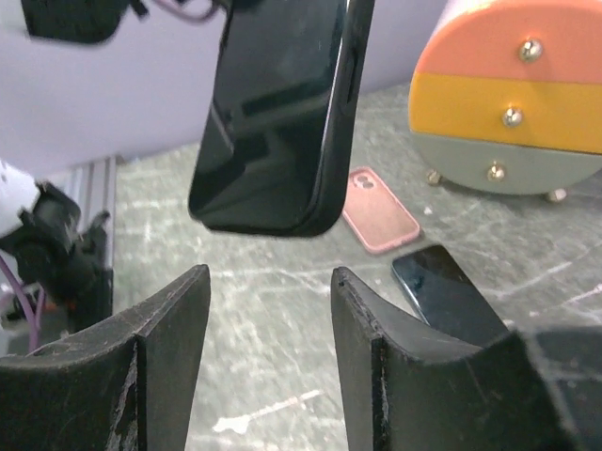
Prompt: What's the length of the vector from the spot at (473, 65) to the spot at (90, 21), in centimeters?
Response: roughly 37.0 cm

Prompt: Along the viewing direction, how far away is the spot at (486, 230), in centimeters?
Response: Its depth is about 52.5 cm.

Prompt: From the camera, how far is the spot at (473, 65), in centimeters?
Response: Roughly 43.9 cm from the viewpoint.

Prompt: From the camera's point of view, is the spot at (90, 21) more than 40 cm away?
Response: No

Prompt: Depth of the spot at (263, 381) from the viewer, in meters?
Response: 0.424 m from the camera.

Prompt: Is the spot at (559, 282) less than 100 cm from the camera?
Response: Yes

